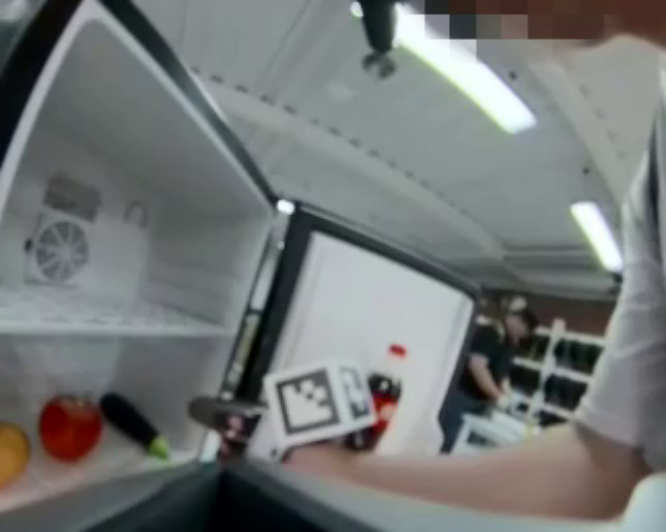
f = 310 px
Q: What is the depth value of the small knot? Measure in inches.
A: I don't see the small knot anywhere in the frame.
Q: what depth is the point at (302, 236) at
Measure in inches.
A: Approximately 18.5 inches.
Q: At what distance from the camera does the point at (341, 62) appear? Measure in inches.
A: 85.1 inches.
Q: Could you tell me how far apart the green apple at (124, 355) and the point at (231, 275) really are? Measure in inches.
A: There isn't a green apple in this view.
Q: Where in the image do you see a dark vegetable, and how far from the camera (in inches)?
A: (135, 427), 13.7 inches
